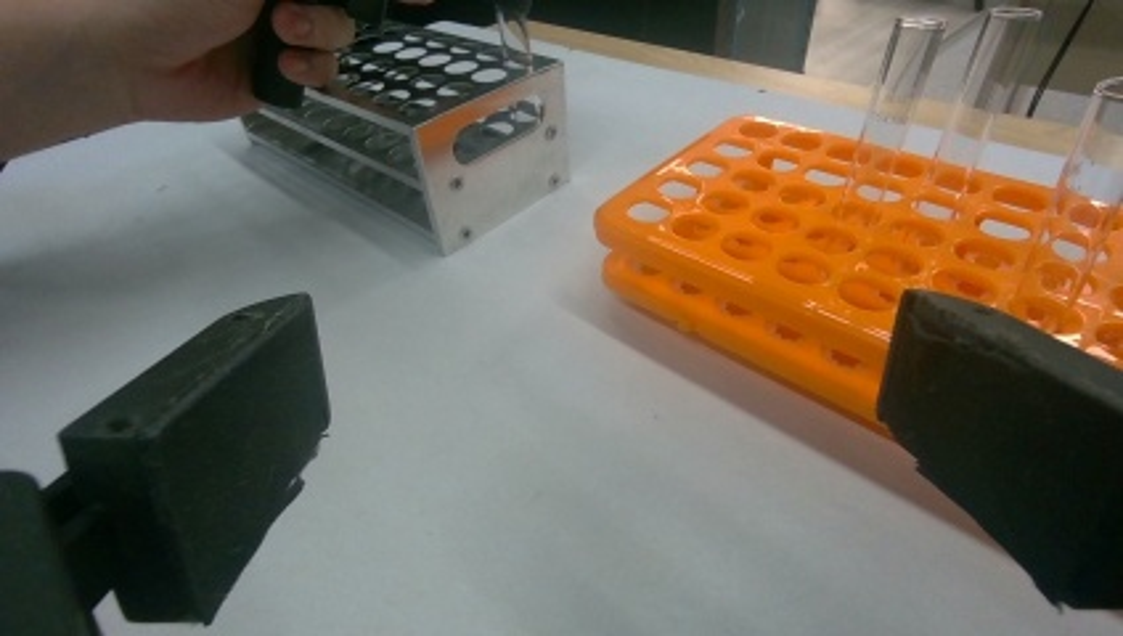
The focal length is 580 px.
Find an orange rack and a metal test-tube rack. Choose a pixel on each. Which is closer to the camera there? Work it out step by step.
Orange rack: pixel (777, 274), depth ≈ 20.1 cm
Metal test-tube rack: pixel (435, 125), depth ≈ 26.9 cm
Comparison: 20.1 < 26.9
Answer: orange rack
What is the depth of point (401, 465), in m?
0.211
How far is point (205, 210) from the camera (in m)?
0.366
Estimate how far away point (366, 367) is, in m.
0.251
